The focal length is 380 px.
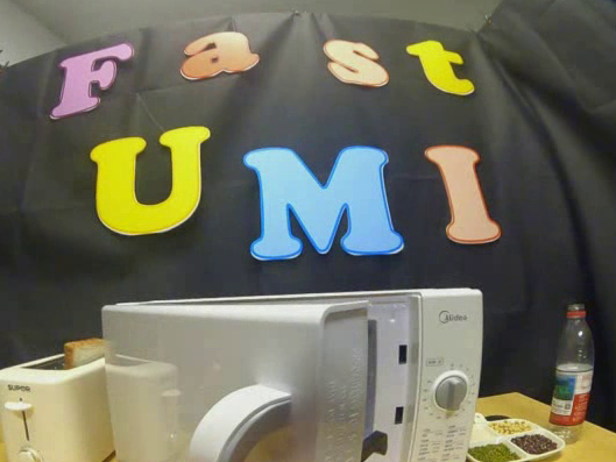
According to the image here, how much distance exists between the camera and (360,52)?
1.070m

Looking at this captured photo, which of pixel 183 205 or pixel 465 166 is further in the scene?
pixel 465 166

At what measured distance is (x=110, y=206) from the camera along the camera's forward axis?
82.1 cm

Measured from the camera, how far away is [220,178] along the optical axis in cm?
86.8

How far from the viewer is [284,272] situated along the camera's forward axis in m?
0.810

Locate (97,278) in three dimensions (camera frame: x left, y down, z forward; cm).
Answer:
(47.3, 10.9, 76.4)

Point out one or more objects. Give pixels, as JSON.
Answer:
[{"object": "microwave", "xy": [274, 382]}]

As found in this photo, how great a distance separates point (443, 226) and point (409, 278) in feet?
0.580

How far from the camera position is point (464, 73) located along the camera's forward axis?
3.587ft

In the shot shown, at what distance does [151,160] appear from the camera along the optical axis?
873 millimetres

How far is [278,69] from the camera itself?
1009 mm

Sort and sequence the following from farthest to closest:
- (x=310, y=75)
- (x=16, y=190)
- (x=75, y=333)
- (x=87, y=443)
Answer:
1. (x=310, y=75)
2. (x=16, y=190)
3. (x=75, y=333)
4. (x=87, y=443)

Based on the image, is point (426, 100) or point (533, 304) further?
point (426, 100)

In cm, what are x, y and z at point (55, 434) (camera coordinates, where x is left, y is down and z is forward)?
(27.3, 24.9, 29.2)

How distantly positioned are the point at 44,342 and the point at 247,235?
1.833ft

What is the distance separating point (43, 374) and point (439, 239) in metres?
0.836

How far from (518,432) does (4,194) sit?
1.257 meters

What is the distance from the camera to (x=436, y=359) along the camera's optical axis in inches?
13.35
